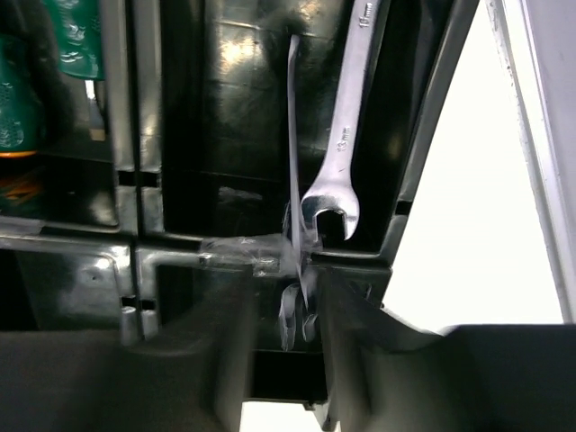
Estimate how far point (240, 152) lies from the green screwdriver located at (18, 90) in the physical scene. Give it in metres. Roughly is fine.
0.12 m.
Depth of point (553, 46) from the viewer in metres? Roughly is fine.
0.21 m.
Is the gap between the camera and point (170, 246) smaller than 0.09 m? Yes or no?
No.
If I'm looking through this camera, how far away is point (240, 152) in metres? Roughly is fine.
0.22 m.
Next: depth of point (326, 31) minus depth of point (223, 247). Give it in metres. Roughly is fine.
0.03 m.
